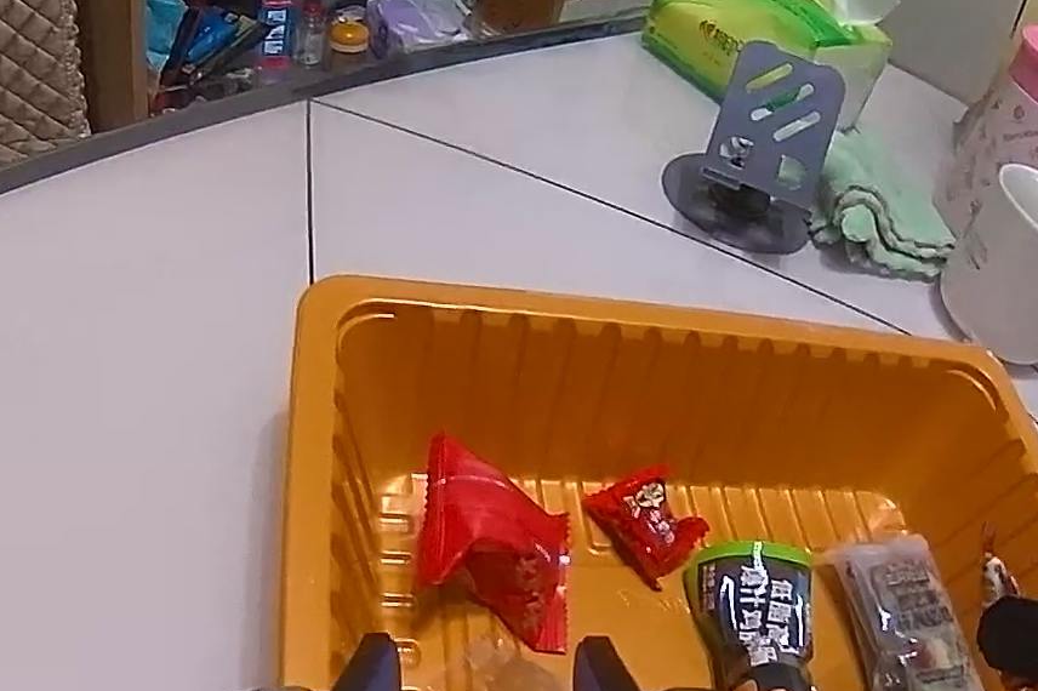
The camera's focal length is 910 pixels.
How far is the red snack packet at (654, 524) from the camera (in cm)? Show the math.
Real size ≈ 3.7 cm
Opposite edges: (620, 481), (685, 563)
Size in the image = √((685 − 620)² + (563 − 481)²) = 105 px
Distance = focal length × real size ÷ size in the image = 910 × 3.7 ÷ 105 = 32.1 cm
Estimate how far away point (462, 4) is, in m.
1.158
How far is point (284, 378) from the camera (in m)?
0.341
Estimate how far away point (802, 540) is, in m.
0.338
